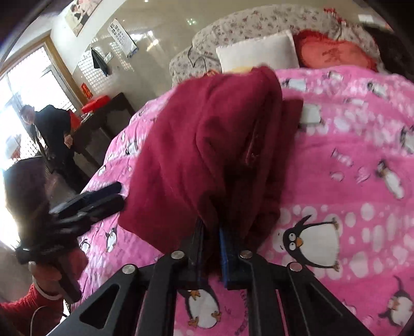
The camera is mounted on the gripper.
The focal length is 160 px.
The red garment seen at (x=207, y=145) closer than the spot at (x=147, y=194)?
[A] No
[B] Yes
B
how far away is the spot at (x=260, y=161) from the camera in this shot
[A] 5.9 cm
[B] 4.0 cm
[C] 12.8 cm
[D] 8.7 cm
C
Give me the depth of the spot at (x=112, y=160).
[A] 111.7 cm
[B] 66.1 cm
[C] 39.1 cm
C
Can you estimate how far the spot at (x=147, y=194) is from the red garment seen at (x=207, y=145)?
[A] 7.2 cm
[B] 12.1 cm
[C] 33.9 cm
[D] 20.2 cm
A
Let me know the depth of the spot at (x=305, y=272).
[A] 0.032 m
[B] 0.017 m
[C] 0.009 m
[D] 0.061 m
D
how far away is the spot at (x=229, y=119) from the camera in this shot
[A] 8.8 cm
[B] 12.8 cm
B
